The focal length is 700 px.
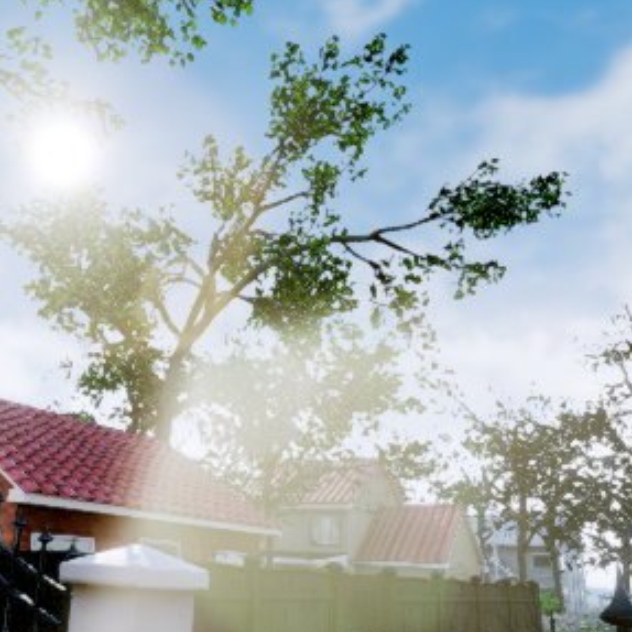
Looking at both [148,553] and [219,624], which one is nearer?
[148,553]

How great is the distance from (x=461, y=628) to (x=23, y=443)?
13.2m

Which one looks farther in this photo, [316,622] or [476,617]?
[476,617]

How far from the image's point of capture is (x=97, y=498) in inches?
659

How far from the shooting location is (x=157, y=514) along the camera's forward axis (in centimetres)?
1836

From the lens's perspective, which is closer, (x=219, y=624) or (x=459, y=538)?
(x=219, y=624)

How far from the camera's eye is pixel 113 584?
250 centimetres

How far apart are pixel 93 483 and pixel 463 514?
28330 millimetres

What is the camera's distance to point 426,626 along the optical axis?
18293mm

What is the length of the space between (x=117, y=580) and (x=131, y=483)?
17759mm

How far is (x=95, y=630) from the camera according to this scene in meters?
2.52

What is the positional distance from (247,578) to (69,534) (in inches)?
255

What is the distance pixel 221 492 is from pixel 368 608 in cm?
1013

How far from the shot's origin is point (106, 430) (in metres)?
23.8

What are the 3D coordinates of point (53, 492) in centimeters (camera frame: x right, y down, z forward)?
(-612, 412, 1539)

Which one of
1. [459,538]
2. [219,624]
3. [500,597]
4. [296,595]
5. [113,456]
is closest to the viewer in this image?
[219,624]

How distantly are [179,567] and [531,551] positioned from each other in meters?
74.2

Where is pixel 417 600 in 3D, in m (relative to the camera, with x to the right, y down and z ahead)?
(2.39, 7.22, 18.03)

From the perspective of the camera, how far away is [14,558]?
3.09 m

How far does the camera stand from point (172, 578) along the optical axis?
2616 millimetres

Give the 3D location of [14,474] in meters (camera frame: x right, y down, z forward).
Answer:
(-7.05, 3.72, 15.32)

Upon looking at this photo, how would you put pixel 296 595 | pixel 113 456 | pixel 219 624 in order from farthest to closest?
pixel 113 456
pixel 296 595
pixel 219 624

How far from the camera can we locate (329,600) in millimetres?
14424
